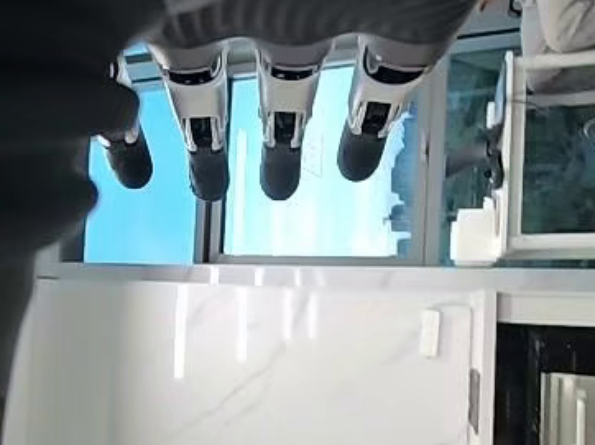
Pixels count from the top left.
The spot at <382, 135> has a depth from the camera of 17 centimetres.
As for the spot at <207, 105> and the spot at <22, 289>, the farther away is the spot at <207, 105>.
Out of the spot at <23, 276> and the spot at <196, 13>, closest to the camera is the spot at <23, 276>.
Of the spot at <584, 339> and the spot at <451, 40>, the one nearer the lens is the spot at <451, 40>.
